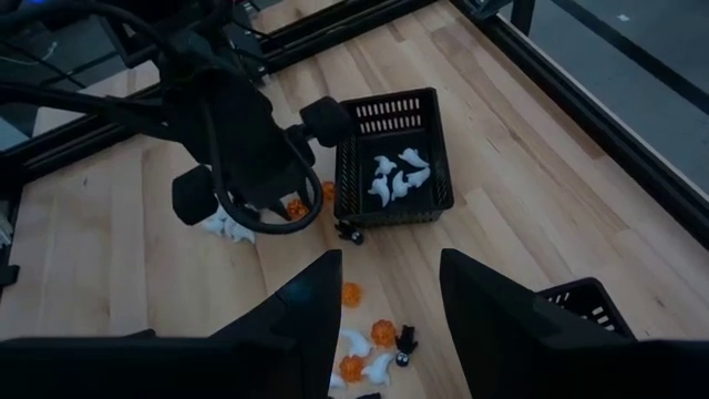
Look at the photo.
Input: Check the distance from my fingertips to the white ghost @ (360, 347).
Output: 0.244 metres
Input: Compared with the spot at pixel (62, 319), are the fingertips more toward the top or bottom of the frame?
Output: top
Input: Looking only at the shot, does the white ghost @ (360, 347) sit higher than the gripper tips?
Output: no
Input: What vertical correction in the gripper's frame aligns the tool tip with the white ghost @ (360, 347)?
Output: down: 0.182 metres
